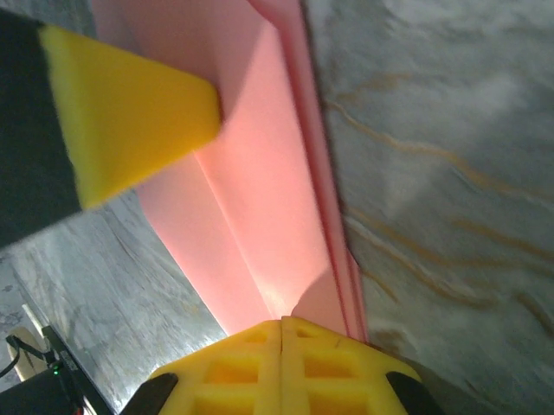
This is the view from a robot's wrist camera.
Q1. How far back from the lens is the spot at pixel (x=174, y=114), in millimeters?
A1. 79 millimeters

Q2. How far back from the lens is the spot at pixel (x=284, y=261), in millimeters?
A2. 86 millimeters

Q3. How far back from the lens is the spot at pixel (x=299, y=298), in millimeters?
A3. 86 millimeters

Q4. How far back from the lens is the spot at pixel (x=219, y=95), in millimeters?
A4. 87 millimeters

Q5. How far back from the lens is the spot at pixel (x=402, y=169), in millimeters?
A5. 61 millimeters

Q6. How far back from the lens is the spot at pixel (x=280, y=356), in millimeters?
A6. 70 millimeters

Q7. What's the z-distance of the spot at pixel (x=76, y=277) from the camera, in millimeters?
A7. 261 millimeters

